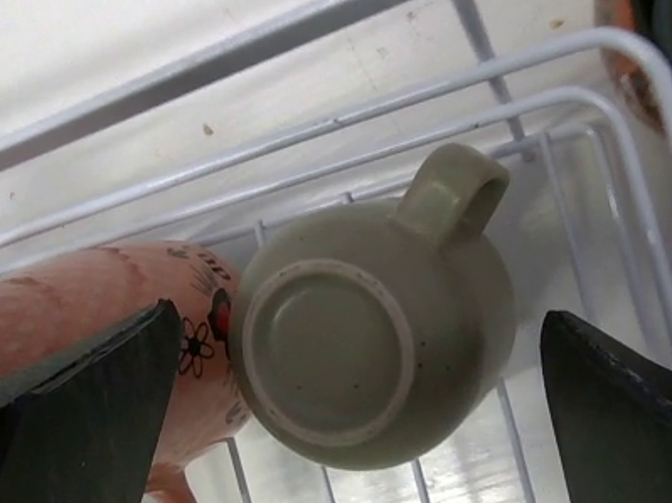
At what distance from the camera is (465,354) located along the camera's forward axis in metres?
0.140

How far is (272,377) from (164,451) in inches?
1.81

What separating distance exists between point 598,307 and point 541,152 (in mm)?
49

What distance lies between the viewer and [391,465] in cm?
14.3

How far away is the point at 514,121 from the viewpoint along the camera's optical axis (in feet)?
0.640

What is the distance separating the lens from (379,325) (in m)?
0.134

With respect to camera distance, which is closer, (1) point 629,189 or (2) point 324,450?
(2) point 324,450

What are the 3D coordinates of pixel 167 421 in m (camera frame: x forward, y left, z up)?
(0.166, 0.041, -0.042)

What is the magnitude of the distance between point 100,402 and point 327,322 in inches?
1.83

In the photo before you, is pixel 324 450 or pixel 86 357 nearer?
pixel 86 357

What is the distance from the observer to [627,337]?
18.8 centimetres

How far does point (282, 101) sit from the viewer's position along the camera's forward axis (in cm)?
22.4

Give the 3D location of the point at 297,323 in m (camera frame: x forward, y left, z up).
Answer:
(0.141, 0.008, -0.015)

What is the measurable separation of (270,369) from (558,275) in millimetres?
97

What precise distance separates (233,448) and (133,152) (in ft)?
0.373

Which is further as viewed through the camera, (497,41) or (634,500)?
(497,41)

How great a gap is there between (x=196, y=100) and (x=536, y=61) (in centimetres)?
14.6

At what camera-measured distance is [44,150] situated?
121mm

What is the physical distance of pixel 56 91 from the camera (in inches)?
10.11

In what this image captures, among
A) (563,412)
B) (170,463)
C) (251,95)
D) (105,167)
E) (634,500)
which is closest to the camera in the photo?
(634,500)

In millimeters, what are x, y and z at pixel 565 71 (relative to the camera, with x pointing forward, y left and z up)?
(189, -67, 53)

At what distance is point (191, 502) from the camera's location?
0.196 metres

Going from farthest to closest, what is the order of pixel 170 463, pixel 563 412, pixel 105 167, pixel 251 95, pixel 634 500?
pixel 105 167 > pixel 251 95 > pixel 170 463 > pixel 563 412 > pixel 634 500
